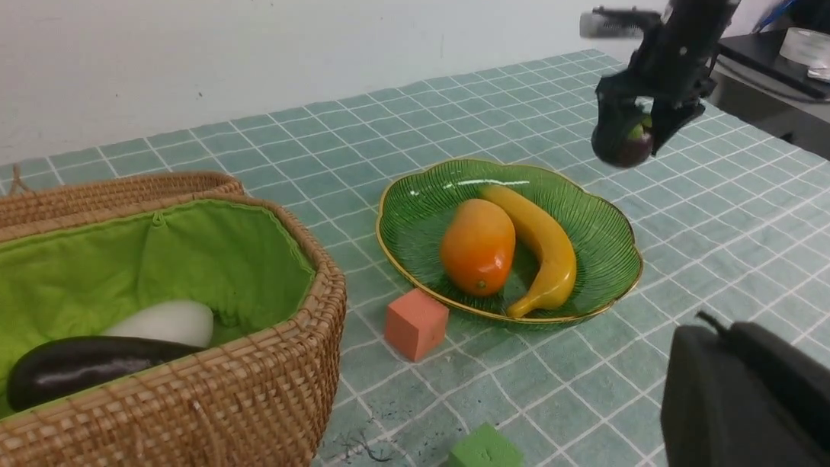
Question: Exceeds 4 centimeters in width: the small orange cube?
Answer: yes

Question: What's the depth of the small orange cube in this frame? Report lengths in cm.
Answer: 53.8

